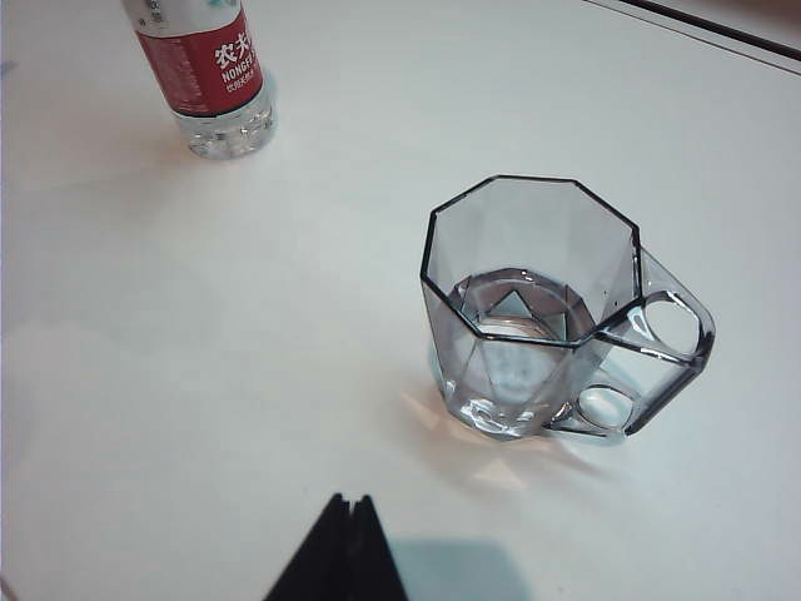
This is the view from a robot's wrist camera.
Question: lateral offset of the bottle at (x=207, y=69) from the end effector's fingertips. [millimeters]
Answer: Maybe 115 millimeters to the left.

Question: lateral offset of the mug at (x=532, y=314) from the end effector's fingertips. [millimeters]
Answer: Maybe 69 millimeters to the right.

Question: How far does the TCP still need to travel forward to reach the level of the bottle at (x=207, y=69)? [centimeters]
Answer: That'd be 29.2 centimeters.

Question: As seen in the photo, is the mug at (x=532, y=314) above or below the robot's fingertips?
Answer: The mug at (x=532, y=314) appears above the robot's fingertips in the photo.

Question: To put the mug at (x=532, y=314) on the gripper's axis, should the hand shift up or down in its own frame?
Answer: You'd move down.

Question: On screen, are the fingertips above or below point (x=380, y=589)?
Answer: The fingertips appear above point (x=380, y=589) in the shot.

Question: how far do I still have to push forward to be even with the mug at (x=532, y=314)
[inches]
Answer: The mug at (x=532, y=314): 7.2 inches.

